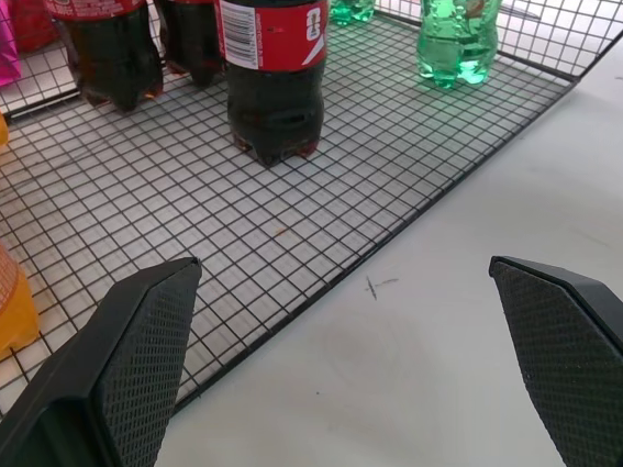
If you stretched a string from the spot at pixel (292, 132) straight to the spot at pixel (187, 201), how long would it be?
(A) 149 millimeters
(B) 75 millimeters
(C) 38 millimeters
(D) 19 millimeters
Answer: (B)
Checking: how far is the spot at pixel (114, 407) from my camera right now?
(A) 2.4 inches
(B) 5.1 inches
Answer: (A)
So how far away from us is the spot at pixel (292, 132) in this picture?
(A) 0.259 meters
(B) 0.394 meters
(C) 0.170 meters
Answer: (A)
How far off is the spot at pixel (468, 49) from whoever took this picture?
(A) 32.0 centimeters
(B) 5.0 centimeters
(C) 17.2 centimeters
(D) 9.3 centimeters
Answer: (A)
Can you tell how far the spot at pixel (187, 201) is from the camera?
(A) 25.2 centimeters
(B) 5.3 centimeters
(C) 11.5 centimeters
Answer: (A)
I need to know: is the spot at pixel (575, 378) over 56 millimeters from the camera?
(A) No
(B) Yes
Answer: (B)
